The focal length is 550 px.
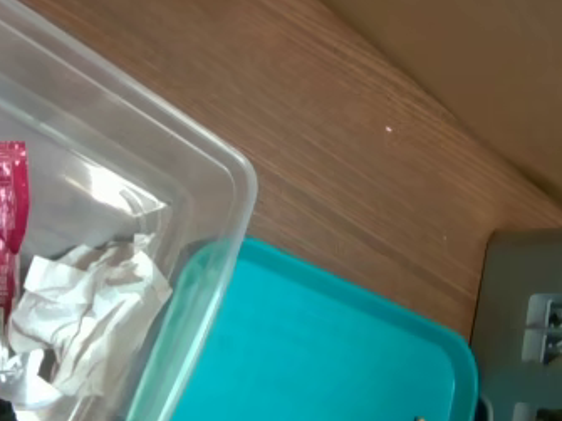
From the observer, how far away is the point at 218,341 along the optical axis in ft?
1.244

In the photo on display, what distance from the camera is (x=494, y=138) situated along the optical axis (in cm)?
55.9

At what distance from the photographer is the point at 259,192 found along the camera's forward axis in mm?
418

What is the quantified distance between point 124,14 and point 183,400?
10.56 inches

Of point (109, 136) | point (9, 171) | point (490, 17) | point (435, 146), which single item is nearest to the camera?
point (9, 171)

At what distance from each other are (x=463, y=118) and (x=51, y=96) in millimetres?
389

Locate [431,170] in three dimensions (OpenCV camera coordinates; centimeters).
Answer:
(14.4, -3.8, 52.2)

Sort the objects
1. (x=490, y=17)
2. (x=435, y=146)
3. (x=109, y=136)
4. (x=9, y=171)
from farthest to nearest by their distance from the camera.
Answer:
(x=435, y=146)
(x=490, y=17)
(x=109, y=136)
(x=9, y=171)

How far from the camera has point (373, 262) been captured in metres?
0.465

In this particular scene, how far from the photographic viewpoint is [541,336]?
46.2 centimetres

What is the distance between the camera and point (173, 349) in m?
0.274

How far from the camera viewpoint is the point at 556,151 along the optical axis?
1.781 feet

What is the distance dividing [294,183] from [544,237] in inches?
9.73

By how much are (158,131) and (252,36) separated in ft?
0.580

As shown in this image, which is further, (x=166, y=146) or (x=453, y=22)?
(x=453, y=22)

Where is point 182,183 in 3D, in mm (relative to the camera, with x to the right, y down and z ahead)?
(-66, -17, 363)

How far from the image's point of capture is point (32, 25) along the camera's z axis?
0.251 metres

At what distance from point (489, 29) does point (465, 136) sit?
13.6cm

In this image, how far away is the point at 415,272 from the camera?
1.608 ft

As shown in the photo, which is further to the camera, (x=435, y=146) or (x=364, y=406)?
(x=435, y=146)

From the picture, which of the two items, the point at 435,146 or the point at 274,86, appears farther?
the point at 435,146

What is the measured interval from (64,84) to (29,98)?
0.050 m

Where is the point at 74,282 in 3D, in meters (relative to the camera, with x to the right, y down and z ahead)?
(-0.111, 0.039, 0.292)
